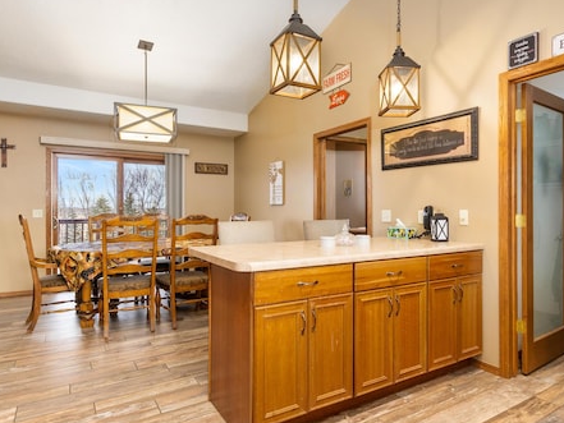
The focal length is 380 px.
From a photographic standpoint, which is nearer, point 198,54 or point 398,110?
point 398,110

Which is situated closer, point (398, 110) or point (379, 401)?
point (379, 401)

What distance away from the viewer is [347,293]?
2.02m

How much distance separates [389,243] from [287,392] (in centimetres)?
129

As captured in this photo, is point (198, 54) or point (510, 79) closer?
point (510, 79)

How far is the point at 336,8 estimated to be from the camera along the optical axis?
13.1ft

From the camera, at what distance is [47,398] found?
239cm

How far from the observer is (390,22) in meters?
3.37

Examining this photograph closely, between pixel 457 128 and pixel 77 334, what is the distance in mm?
3720

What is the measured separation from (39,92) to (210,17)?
7.77 feet

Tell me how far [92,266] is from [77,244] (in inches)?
27.1

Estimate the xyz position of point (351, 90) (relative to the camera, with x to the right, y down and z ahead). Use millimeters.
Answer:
(702, -1218, 3815)

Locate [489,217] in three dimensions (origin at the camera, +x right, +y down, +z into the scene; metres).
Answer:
(1.46, 0.05, 2.61)

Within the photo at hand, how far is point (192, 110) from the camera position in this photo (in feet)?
18.9

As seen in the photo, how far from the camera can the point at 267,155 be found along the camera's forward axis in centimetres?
553

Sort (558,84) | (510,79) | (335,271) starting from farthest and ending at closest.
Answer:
(558,84) → (510,79) → (335,271)

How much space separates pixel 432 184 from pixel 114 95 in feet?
13.9

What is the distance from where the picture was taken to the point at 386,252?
7.11 feet

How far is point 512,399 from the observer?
7.25 ft

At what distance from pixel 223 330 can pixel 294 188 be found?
2.97m

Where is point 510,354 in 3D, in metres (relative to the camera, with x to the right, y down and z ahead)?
(1.56, 0.98, 2.51)

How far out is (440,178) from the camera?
9.71 feet

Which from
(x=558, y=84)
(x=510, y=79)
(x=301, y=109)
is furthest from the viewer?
(x=301, y=109)
